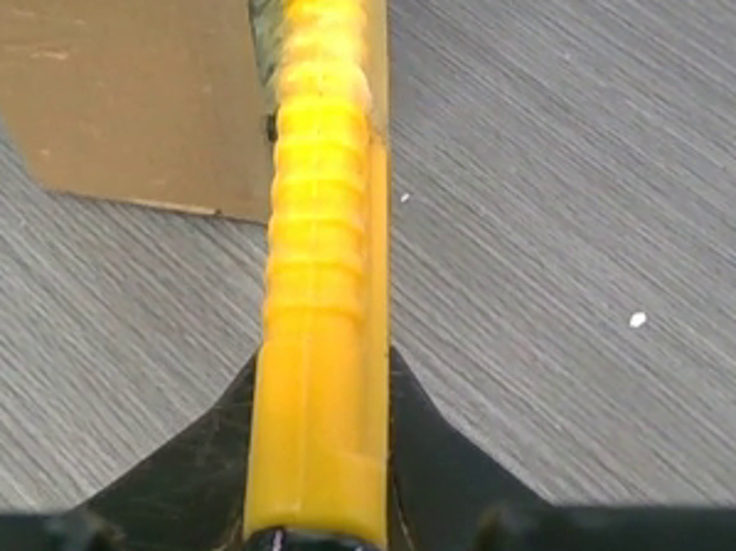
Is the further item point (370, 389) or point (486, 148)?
point (486, 148)

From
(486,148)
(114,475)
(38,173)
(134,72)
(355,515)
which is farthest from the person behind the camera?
(486,148)

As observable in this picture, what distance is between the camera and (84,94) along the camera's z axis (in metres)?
0.244

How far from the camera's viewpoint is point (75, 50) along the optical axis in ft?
0.745

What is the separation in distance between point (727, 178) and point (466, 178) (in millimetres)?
84

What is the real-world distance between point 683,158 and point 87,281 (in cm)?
19.3

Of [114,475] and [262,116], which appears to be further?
[114,475]

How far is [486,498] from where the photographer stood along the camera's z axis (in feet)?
0.281

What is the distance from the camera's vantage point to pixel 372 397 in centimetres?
8.2

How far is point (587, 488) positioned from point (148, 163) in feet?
0.504

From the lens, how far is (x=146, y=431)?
0.904ft

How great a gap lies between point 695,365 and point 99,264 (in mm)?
182

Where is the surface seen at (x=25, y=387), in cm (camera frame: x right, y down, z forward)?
(-10.0, 3.3, 28.0)

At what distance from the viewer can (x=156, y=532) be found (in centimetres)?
7.6

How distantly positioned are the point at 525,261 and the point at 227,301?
0.302 feet

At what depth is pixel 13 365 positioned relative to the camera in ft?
0.926

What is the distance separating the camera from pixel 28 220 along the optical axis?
0.300 metres

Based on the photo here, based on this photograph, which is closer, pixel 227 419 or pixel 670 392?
pixel 227 419

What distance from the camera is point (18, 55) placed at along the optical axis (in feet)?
0.764

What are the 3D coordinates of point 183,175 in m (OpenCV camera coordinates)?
(-0.053, -0.029, 0.277)

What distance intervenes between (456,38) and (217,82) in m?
0.127

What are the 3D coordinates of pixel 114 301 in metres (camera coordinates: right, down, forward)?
(-0.077, 0.008, 0.290)

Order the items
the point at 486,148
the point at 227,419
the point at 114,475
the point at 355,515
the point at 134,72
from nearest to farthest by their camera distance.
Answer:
the point at 355,515
the point at 227,419
the point at 134,72
the point at 114,475
the point at 486,148
